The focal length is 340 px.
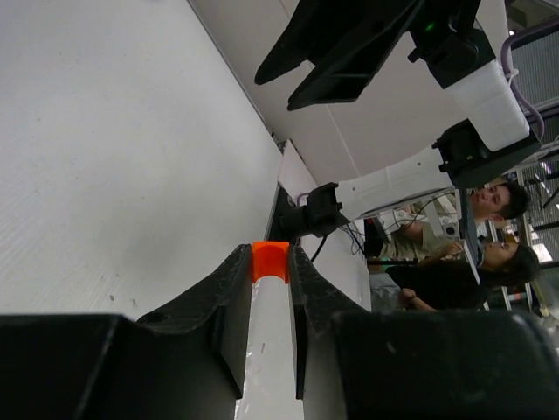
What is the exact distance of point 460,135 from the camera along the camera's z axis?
0.523 metres

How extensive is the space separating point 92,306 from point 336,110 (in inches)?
27.80

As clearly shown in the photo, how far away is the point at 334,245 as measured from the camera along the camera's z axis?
1.015m

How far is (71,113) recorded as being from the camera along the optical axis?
360 millimetres

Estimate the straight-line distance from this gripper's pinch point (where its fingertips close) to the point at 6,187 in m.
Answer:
0.267

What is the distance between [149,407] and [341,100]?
0.871ft

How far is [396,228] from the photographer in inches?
67.66

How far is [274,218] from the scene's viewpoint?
70.8 centimetres

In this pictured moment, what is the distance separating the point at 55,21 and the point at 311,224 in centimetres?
49.0

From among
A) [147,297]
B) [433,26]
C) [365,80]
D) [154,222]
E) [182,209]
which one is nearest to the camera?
[365,80]

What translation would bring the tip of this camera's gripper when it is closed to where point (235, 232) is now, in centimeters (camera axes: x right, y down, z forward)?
(-7.3, 1.3, 42.6)

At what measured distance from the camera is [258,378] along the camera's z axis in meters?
0.504

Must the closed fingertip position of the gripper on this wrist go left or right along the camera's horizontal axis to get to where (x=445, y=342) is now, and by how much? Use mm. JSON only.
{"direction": "right", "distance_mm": 21}

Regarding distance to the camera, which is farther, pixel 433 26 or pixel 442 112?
pixel 442 112

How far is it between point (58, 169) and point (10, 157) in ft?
0.136

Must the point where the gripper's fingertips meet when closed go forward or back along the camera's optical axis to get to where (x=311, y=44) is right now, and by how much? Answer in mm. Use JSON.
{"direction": "forward", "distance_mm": 123}

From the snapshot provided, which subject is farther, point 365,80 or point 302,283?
point 365,80

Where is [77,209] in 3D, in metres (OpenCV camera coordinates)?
(-0.202, -0.005, 0.335)

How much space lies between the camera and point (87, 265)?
0.328m

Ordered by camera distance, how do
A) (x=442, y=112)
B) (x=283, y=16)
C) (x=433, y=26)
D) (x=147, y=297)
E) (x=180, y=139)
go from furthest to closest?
1. (x=442, y=112)
2. (x=283, y=16)
3. (x=180, y=139)
4. (x=147, y=297)
5. (x=433, y=26)

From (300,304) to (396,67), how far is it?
808mm

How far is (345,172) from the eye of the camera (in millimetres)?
982

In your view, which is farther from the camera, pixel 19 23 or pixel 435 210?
pixel 435 210

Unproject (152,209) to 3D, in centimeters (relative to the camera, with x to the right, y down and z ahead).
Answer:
(-16.1, -0.7, 42.5)

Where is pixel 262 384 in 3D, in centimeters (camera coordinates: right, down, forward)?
(-2.9, 25.3, 50.8)

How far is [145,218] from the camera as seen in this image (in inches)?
16.15

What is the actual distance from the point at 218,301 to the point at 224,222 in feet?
1.563
